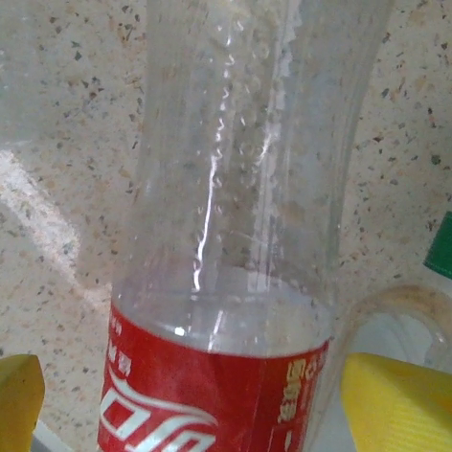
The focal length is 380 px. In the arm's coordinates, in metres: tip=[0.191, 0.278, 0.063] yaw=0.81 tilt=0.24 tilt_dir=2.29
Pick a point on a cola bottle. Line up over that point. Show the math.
Cola bottle: at (222, 288)
Spot straight below the gripper: (190, 372)
Offset right in the image ≈ 0.008 m
Offset up in the image ≈ 0.022 m
Image right, in the arm's axes = (cos(yaw), sin(yaw)) = (cos(0.81), sin(0.81)) = (0.689, 0.724)
Image up, in the arm's axes = (-sin(yaw), cos(yaw)) = (-0.724, 0.689)
Move = offset right × image right + offset up × image up = 0.008 × (0.689, 0.724) + 0.022 × (-0.724, 0.689) = (-0.010, 0.021) m
Goal = tip + move = (0.191, 0.278) + (-0.010, 0.021) = (0.181, 0.299) m
Distance to move = √((-0.010)² + 0.021²) = 0.023 m
Already lined up (within 0.02 m)? 0.023 ≥ 0.02, so no
